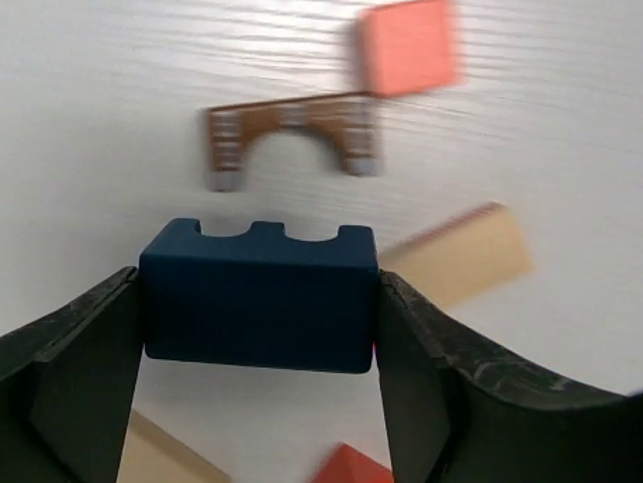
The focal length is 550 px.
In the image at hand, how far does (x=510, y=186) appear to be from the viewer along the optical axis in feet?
0.766

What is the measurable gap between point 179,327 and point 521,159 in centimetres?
16.0

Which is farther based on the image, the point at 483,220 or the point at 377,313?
the point at 483,220

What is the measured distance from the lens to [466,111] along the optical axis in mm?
224

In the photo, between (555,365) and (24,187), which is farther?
(555,365)

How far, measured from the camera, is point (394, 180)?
22.8 centimetres

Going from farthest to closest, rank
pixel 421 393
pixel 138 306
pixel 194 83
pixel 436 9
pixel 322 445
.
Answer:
pixel 322 445 → pixel 194 83 → pixel 436 9 → pixel 138 306 → pixel 421 393

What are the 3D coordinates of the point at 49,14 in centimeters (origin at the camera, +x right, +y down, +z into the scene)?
(-10.3, -8.6, 19.8)

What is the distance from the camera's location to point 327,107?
0.189 m

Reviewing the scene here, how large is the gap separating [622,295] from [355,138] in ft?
0.479

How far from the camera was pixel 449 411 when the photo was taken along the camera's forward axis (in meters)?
0.081

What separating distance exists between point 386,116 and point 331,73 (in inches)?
1.08

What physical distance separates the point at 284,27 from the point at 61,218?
0.118 metres

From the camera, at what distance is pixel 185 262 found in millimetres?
132

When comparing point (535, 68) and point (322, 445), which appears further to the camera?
point (322, 445)

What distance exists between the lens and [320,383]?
246mm

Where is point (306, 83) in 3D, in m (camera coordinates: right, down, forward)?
(-0.006, -0.062, 0.215)

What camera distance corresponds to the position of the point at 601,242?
24.4 centimetres

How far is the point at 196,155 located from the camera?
217 millimetres

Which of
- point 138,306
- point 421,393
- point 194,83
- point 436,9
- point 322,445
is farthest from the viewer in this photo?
point 322,445

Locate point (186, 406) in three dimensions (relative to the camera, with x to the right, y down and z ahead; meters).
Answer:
(-0.060, 0.073, 0.243)

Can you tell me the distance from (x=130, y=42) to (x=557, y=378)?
7.42 inches

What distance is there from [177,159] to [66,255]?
6.2 cm
